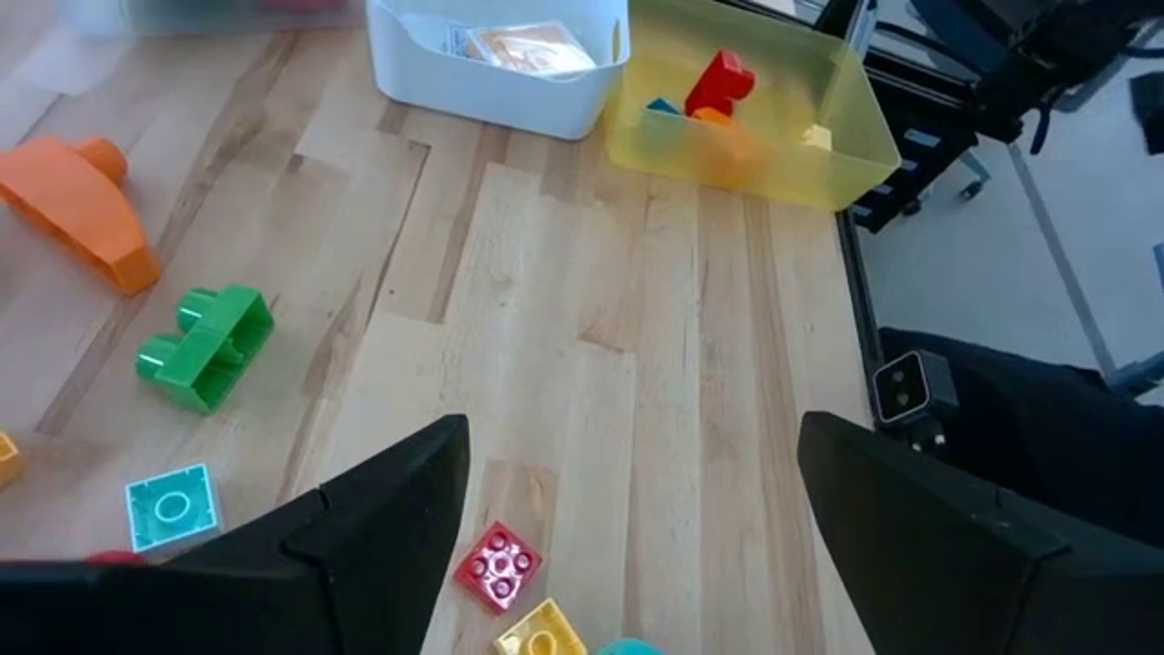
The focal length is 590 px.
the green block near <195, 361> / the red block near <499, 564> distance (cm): 18.3
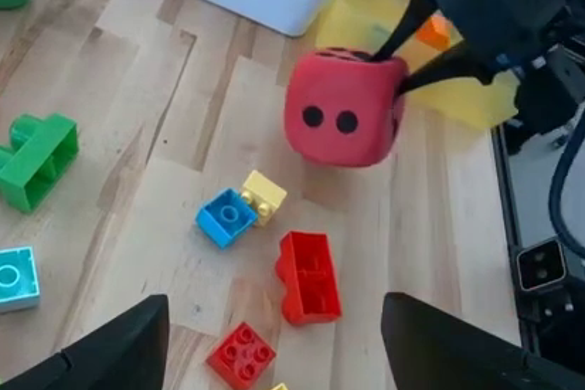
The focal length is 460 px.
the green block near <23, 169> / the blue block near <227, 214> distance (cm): 14.3
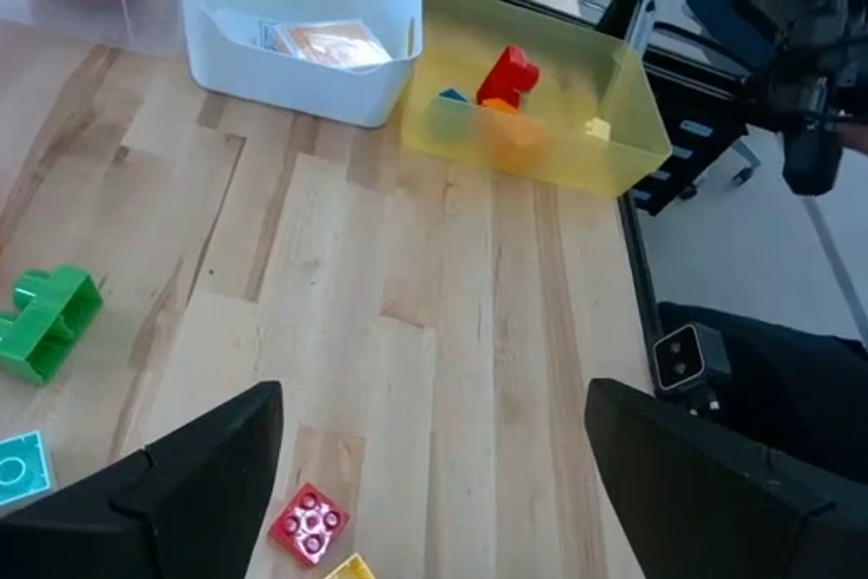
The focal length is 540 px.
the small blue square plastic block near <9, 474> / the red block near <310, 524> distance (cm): 15.3
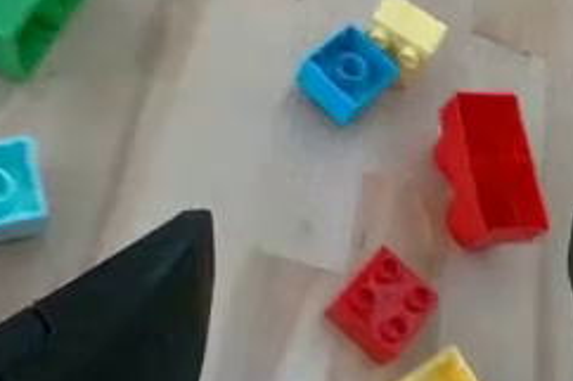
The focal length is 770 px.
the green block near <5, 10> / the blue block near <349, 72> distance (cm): 14.5
